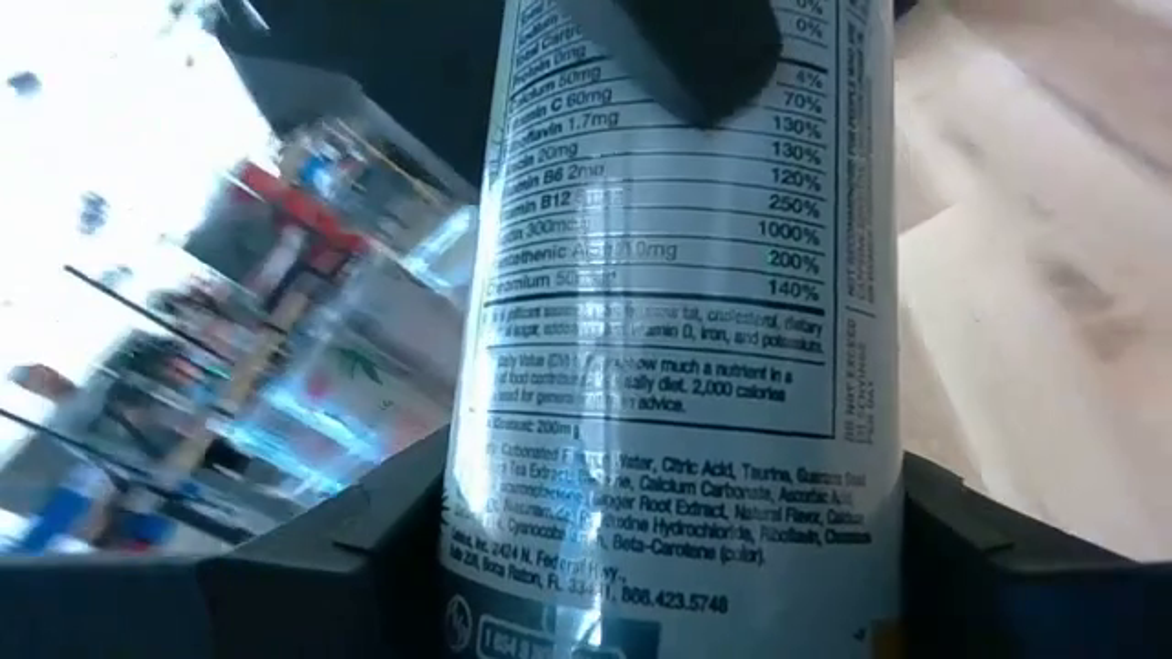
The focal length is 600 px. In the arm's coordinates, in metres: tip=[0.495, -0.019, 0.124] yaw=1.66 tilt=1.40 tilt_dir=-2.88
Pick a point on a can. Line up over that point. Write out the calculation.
Can: pixel (672, 495)
Where the gripper would land: below the picture
Error right in the picture ~ 0.023 m
Error up in the picture ~ -0.046 m (as if seen from straight overhead; perspective puts the point's pixel above the landing spot)
Picture right, in the arm's axes = (cos(yaw), sin(yaw)) = (cos(1.66), sin(1.66)) = (-0.089, 0.996)
Picture up, in the arm's axes = (-sin(yaw), cos(yaw)) = (-0.996, -0.089)
Move = error right * picture right + error up * picture up = 0.023 * (-0.089, 0.996) + (-0.046) * (-0.996, -0.089) = (0.044, 0.027) m
Goal = tip + move = (0.495, -0.019) + (0.044, 0.027) = (0.539, 0.008) m
Distance to move = sqrt(0.044**2 + 0.027**2) = 0.052 m
Lined up before the move (within 0.02 m)? 0.052 >= 0.02, so no
